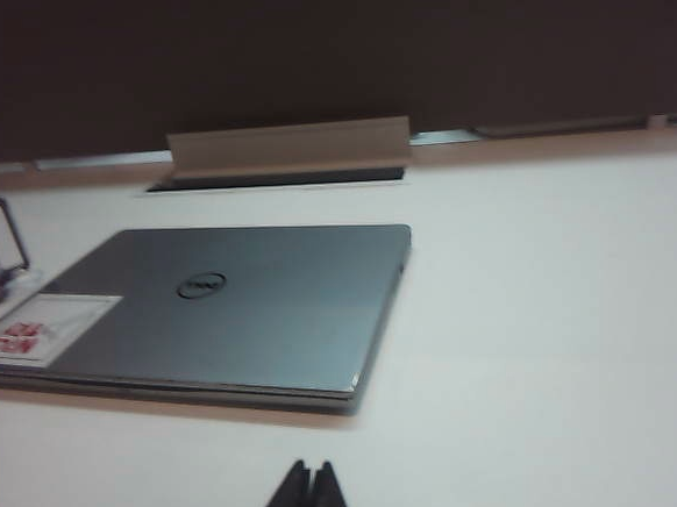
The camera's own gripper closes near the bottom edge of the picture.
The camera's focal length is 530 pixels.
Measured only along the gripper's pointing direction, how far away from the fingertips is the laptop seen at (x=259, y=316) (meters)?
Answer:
Estimated 0.256 meters.
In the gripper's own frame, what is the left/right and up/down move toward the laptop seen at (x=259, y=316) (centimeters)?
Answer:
You'd move 7.4 centimeters to the left and 14.9 centimeters down.
